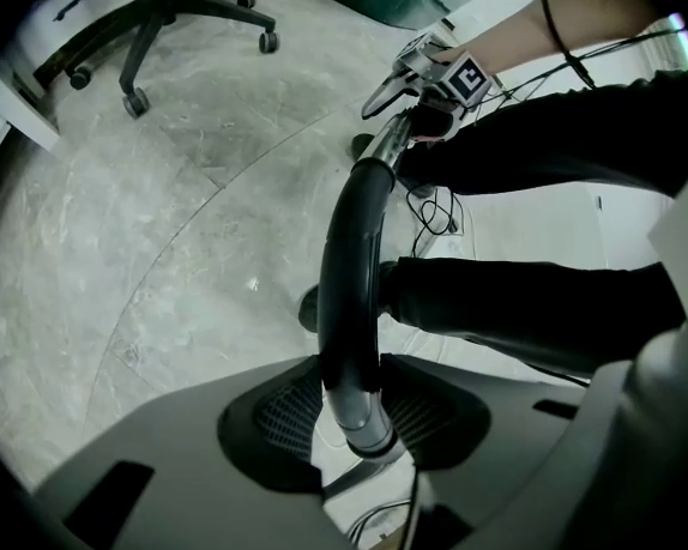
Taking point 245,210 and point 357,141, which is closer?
point 245,210

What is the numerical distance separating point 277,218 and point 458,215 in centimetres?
61.1

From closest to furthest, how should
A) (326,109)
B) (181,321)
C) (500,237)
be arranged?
(181,321) < (326,109) < (500,237)

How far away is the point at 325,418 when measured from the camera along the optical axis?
364 mm

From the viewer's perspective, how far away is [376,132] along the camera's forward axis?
0.427 meters

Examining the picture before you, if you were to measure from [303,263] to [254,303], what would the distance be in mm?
122

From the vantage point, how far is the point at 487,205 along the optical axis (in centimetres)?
68.7

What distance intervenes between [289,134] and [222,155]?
15.0cm

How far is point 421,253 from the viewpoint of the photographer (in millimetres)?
489

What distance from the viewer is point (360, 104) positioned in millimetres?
404

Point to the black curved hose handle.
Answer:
(346,265)

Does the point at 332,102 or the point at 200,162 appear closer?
the point at 200,162

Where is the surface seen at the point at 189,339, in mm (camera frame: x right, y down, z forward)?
(-280, 119, 264)

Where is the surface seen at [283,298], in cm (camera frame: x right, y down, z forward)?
(-11.7, 4.7, 33.9)

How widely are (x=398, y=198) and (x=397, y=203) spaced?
16 mm

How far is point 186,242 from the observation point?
262mm

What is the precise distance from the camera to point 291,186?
34.1 centimetres

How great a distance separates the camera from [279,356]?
0.334 metres
